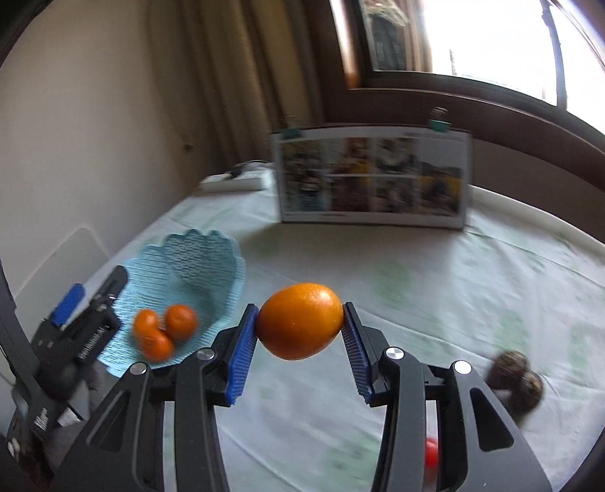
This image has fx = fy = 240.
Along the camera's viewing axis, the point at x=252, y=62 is 0.545 meters out.
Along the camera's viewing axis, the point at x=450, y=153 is 0.252 meters out.
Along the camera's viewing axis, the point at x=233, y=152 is 0.826 meters out.
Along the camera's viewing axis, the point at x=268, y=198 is 0.449 meters out.
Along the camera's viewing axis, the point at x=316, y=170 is 0.323 meters out.
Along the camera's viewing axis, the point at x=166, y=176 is 0.720 meters out.
